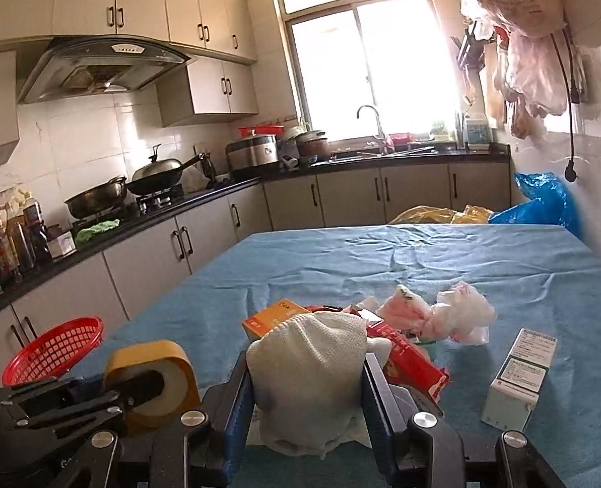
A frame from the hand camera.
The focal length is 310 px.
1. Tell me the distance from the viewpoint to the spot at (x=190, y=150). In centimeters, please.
around 207 cm
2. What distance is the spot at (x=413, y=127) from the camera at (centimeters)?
around 199 cm
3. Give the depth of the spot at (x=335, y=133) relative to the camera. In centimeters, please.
around 225 cm
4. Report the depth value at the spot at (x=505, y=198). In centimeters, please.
around 135 cm
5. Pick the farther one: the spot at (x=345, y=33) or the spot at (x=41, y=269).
the spot at (x=345, y=33)
